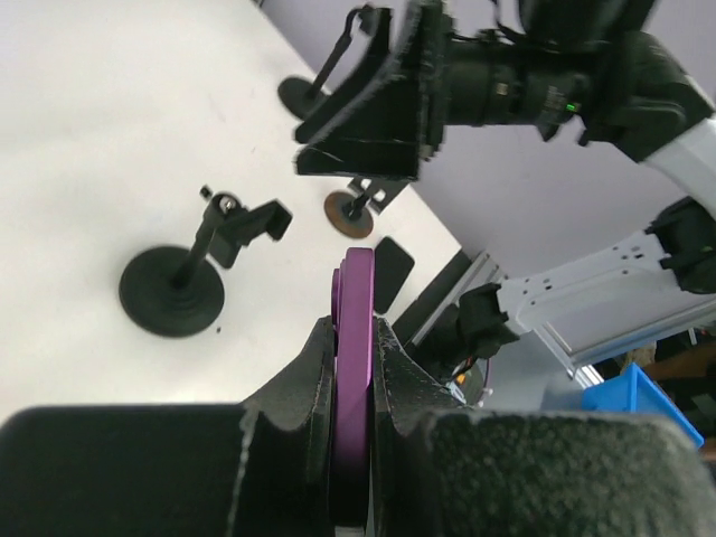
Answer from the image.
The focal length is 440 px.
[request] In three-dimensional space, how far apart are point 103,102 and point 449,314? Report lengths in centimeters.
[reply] 57.1 cm.
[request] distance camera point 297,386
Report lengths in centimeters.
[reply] 8.7 cm.
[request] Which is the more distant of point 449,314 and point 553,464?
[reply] Point 449,314.
